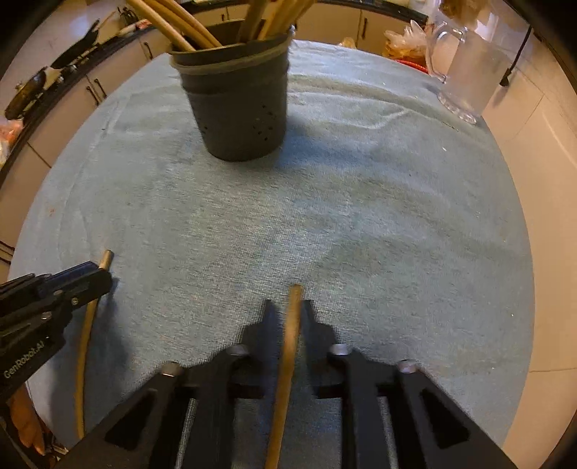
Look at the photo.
So is the spot at (158, 220) further from the camera than 2 inches, would you say? Return a boolean. -> True
How far does the spot at (375, 286) sit from the spot at (408, 100)? [inches] -> 9.9 inches
Please determine how far apart the spot at (176, 98) and the spot at (169, 360) are. [inches] -> 11.3 inches
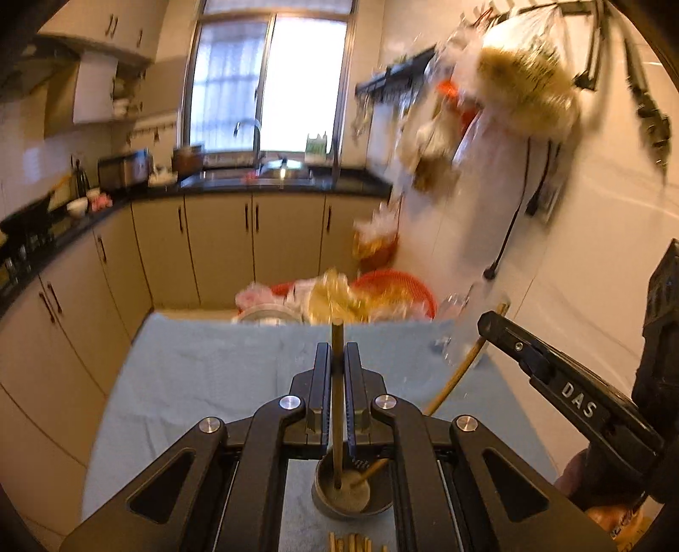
So is the spot at (286, 101) further from the camera than 100 inches, would you say? Return a boolean. -> False
How far does the spot at (385, 252) sit from the spot at (286, 101)? [inches] -> 50.0 inches
Please determine how far apart the spot at (138, 137) and the spot at (493, 426) are. [inches] -> 89.5 inches
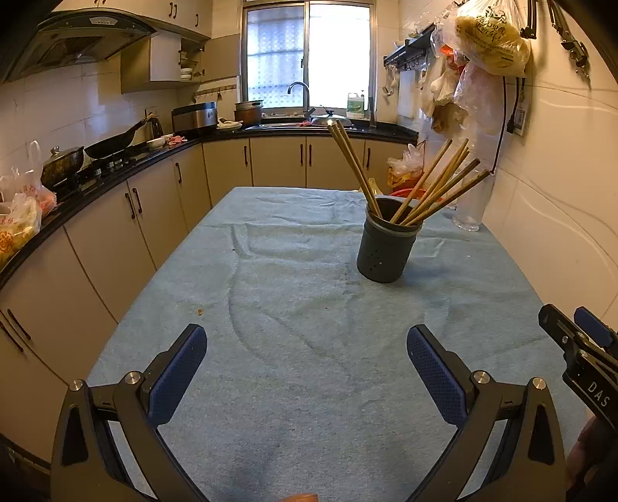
So is the spot at (197, 399) further from the camera than 3.2 inches, would you say? Return a boolean. -> True
How far does the spot at (296, 54) sit from the spot at (163, 268)? [inches] -> 82.4 inches
Please determine how far apart the spot at (403, 181) and the spot at (197, 399) are. [inches] -> 51.7 inches
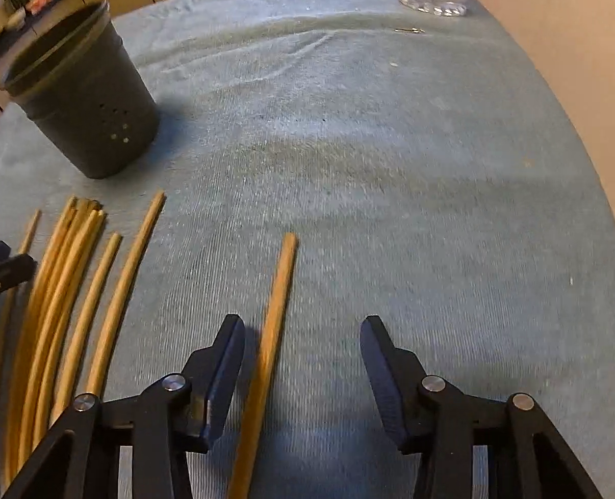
So is the spot at (436, 413) further from the camera than 2 inches, would you say? Return a boolean. -> True
How far does the spot at (240, 256) sit from the spot at (301, 440)? [inches] -> 3.4 inches
Please determine how far apart the spot at (429, 226) and the spot at (436, 413) are. [inches] -> 3.7 inches
